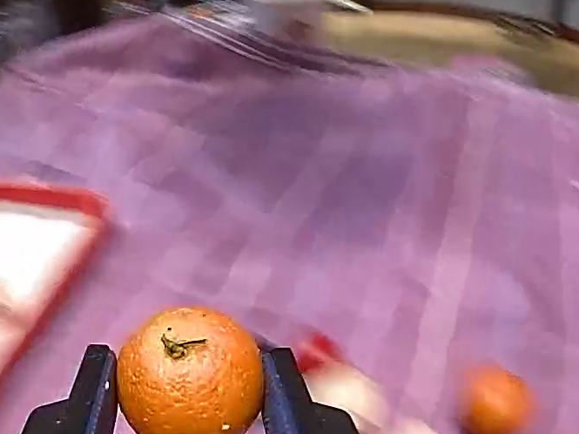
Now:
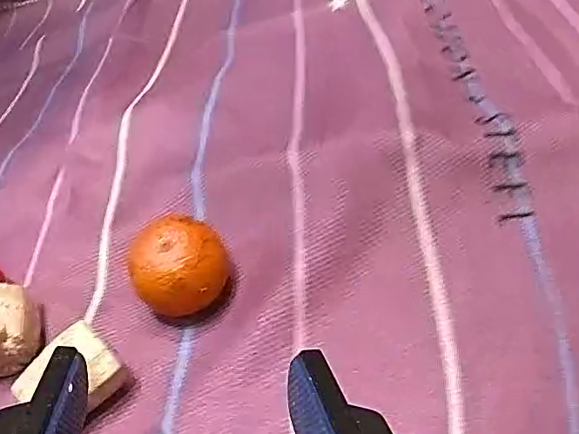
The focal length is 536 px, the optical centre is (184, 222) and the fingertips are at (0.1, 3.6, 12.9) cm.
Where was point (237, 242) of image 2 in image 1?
[531, 401]
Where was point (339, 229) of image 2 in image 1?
out of view
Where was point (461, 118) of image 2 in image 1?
out of view
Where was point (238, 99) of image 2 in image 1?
[526, 275]
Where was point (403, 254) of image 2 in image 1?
out of view
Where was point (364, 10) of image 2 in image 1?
out of view
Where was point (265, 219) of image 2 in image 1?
[543, 386]
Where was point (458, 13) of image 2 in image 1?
out of view
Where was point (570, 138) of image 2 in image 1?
out of view
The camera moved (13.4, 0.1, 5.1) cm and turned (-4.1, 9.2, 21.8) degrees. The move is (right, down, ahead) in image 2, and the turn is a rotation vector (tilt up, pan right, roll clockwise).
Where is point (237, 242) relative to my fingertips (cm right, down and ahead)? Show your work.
Same point in image 1: (531, 401)
Lens distortion: too large to triangulate
Estimated depth: about 20.6 cm
Right of the camera = (x - centre x) * depth / focal length = (237 - 184) * 20.6 / 536 = 2.0 cm
Down from the camera = (y - centre y) * depth / focal length = (242 - 222) * 20.6 / 536 = 0.8 cm
From the fingertips = (right, down, depth) - fingertips = (2.0, 0.8, 20.6) - (0.1, 3.6, 12.9) = (1.9, -2.8, 7.7) cm
Would the fingertips close on that exact spot? no
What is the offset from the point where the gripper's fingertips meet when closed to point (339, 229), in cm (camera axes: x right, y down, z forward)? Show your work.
Same point in image 1: out of view, so can't triangulate
Estimated depth: about 18.9 cm
Right of the camera = (x - centre x) * depth / focal length = (339 - 184) * 18.9 / 536 = 5.5 cm
Down from the camera = (y - centre y) * depth / focal length = (229 - 222) * 18.9 / 536 = 0.2 cm
From the fingertips = (right, down, depth) - fingertips = (5.5, 0.2, 18.9) - (0.1, 3.6, 12.9) = (5.4, -3.4, 6.0) cm
Would the fingertips close on that exact spot? no
